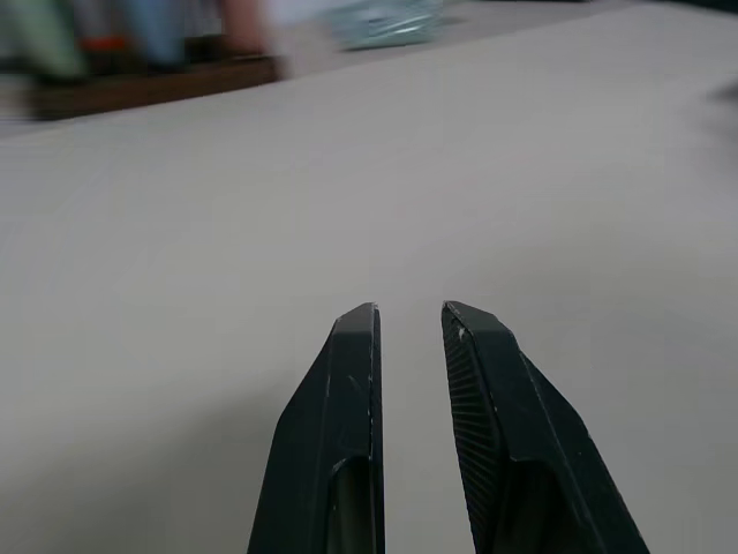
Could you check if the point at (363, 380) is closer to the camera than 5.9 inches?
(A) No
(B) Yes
(B)
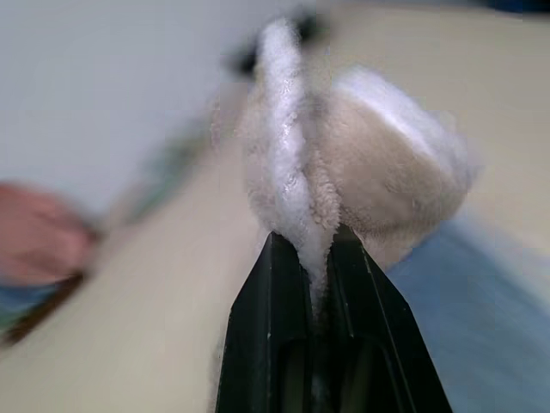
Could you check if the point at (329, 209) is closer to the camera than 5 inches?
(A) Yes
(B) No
(A)
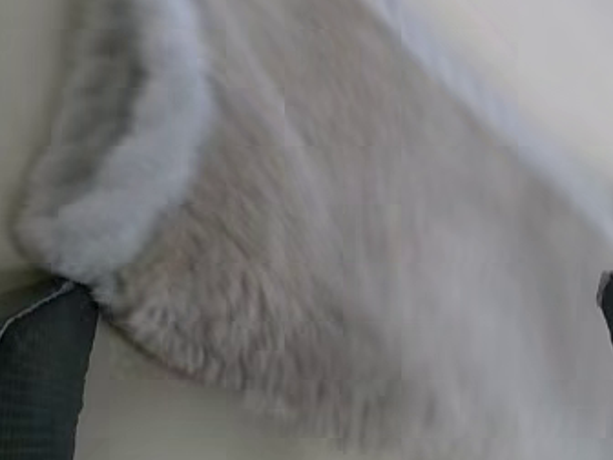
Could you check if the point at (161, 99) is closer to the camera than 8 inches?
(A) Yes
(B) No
(A)
